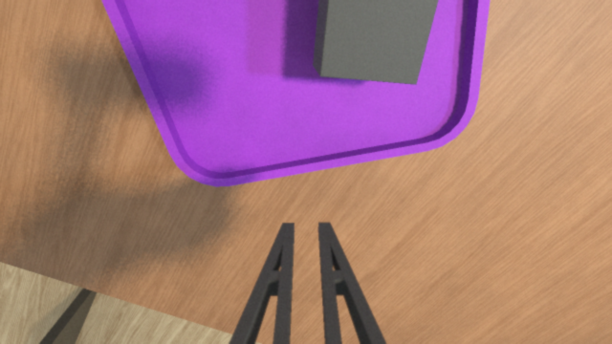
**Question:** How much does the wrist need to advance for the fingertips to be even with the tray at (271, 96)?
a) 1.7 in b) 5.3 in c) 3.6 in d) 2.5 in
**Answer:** c)

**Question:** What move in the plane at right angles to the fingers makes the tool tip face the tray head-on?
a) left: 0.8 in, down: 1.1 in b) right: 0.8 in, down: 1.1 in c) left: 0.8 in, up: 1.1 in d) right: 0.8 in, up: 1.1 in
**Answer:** c)

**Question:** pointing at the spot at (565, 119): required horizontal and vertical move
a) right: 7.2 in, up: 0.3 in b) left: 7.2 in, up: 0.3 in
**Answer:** a)

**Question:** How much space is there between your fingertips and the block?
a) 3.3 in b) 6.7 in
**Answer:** a)

